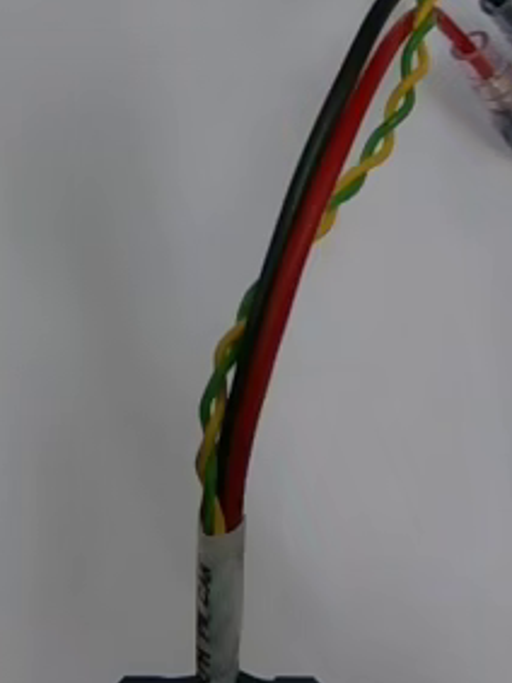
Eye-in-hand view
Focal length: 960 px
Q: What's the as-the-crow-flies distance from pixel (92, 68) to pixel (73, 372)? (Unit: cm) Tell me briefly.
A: The distance of pixel (92, 68) from pixel (73, 372) is about 4.9 cm.
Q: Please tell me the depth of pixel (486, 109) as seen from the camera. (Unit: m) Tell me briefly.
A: The distance from the camera to pixel (486, 109) is 0.135 m.
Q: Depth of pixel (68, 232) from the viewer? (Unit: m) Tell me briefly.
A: The z-distance from the camera to pixel (68, 232) is 0.145 m.
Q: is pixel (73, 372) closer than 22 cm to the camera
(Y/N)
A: Y.
